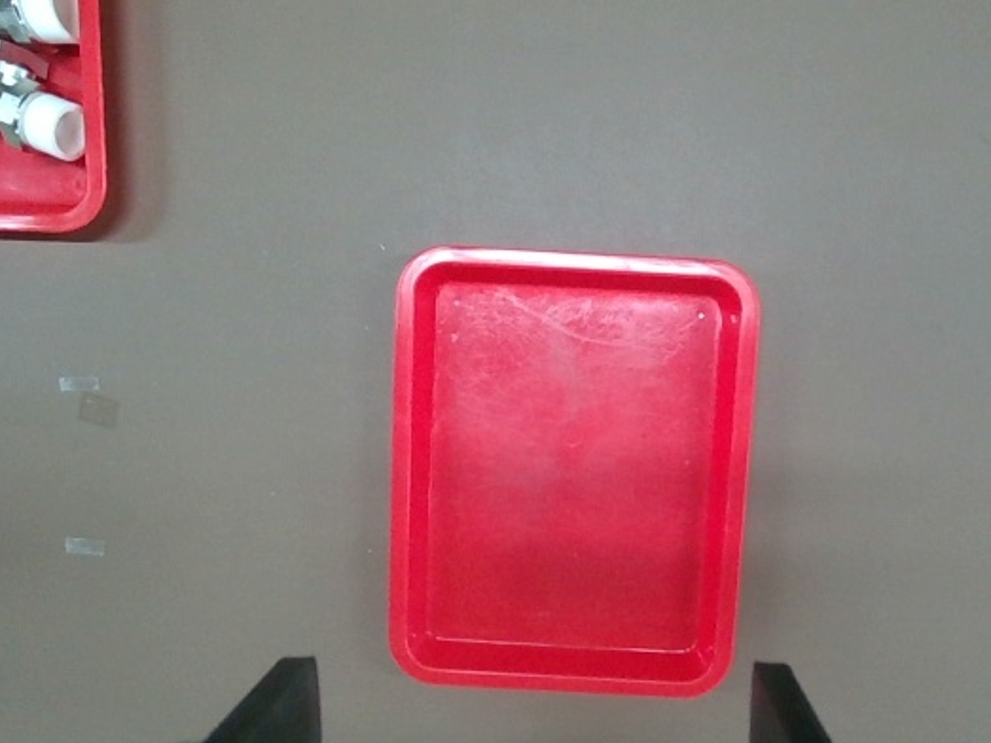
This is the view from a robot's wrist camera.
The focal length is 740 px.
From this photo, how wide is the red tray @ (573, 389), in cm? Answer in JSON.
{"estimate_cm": 26.3}
